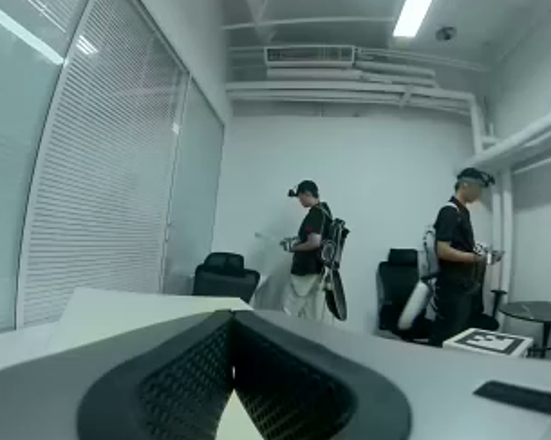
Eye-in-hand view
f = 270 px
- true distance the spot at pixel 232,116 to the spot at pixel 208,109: 0.65 meters
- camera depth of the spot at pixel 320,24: 2.34 meters
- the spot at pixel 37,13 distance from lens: 0.52 meters
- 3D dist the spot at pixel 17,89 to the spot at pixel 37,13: 0.28 meters
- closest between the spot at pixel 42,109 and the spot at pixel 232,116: the spot at pixel 42,109
